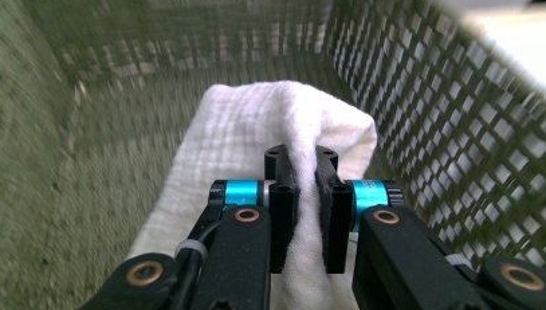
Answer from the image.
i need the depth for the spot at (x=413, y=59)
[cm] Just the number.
19.3
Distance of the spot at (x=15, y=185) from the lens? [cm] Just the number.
15.5
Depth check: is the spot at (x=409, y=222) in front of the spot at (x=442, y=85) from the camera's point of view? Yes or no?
Yes
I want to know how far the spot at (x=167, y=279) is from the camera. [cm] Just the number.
5.3
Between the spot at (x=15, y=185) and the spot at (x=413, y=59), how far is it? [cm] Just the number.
25.0
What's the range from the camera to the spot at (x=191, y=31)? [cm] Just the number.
25.4
